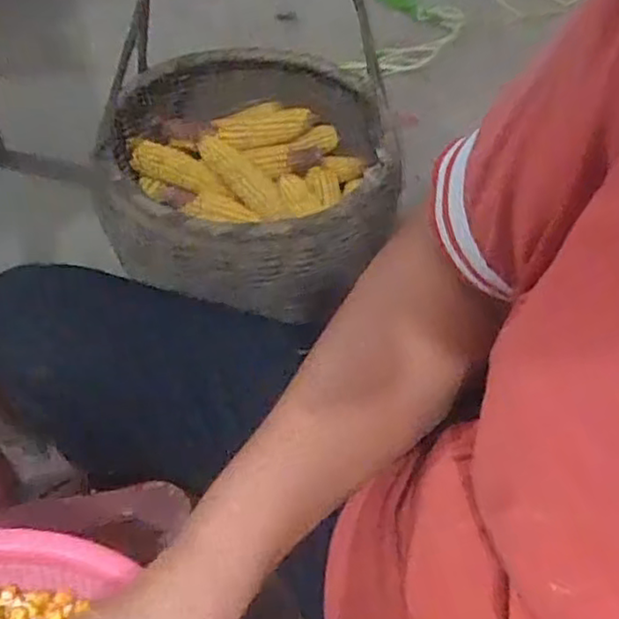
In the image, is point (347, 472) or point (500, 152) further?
point (347, 472)

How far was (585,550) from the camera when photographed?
22.0 centimetres

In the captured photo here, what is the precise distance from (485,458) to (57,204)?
103.2cm

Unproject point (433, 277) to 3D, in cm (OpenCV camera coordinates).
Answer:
(6.8, -1.7, 37.5)

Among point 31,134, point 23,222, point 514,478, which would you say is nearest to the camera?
point 514,478

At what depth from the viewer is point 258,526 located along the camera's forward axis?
12.14 inches

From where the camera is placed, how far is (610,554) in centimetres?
21.2

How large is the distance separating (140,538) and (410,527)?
0.24 meters

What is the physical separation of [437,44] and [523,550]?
55.38 inches

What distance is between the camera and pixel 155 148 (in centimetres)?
94.9

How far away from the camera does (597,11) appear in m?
0.24

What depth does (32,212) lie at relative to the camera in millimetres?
1126

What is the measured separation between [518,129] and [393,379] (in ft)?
0.43

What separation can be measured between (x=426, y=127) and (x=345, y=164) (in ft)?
1.71

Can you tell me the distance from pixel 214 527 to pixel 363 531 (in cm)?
9.3

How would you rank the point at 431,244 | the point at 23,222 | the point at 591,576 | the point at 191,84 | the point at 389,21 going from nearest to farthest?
the point at 591,576, the point at 431,244, the point at 191,84, the point at 23,222, the point at 389,21

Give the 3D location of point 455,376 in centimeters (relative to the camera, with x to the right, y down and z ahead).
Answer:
(7.6, 3.5, 35.6)

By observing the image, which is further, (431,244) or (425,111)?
(425,111)

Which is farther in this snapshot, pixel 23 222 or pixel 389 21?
pixel 389 21

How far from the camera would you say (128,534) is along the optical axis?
49.3 centimetres

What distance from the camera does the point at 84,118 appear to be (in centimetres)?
145.3

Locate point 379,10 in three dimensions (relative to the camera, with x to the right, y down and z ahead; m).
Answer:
(0.162, -0.691, 1.576)

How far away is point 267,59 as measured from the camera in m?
1.01
